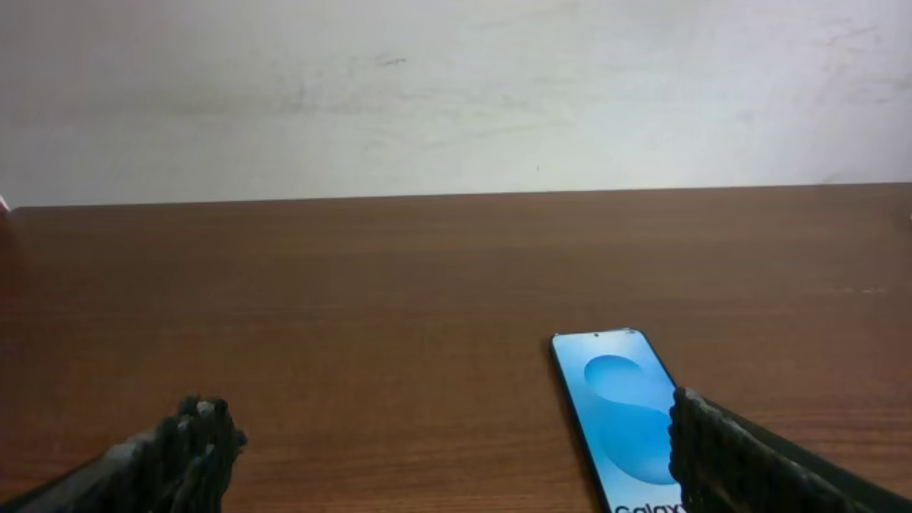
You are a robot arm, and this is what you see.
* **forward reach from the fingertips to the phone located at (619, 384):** 181 mm
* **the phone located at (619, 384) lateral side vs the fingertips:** Right
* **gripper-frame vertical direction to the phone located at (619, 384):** Down
